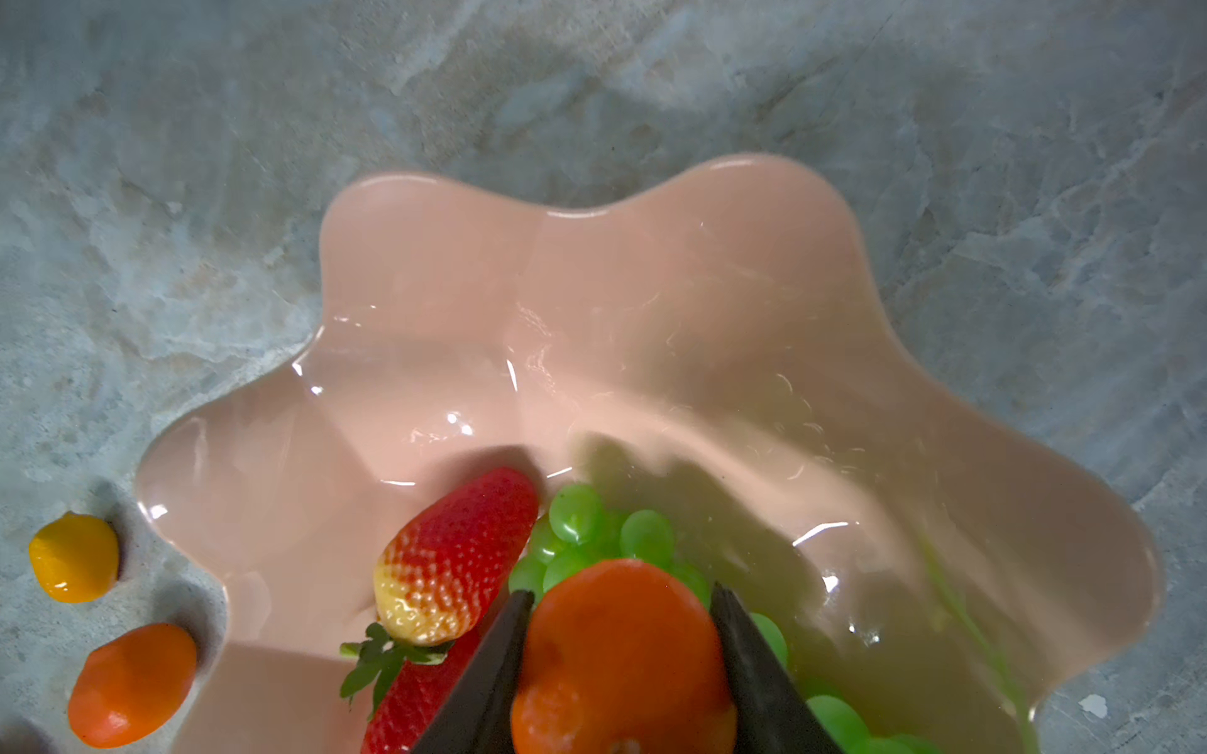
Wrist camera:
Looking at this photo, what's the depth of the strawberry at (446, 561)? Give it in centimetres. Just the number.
13.4

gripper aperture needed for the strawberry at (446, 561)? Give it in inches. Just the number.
1.4

